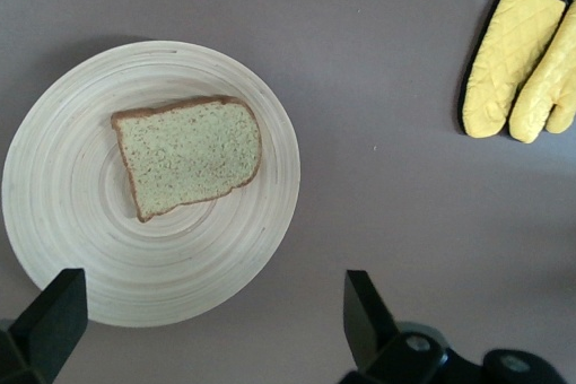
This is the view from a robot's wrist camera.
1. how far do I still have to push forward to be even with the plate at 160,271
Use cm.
Moving straight along its axis, the tool tip reaches the level of the plate at 160,271 after 31.5 centimetres.
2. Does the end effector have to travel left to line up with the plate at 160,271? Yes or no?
Yes
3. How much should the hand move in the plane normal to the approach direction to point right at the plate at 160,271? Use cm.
To line the gripper up with the plate at 160,271 in its own frame, it should move 8.2 centimetres left and 12.4 centimetres down.
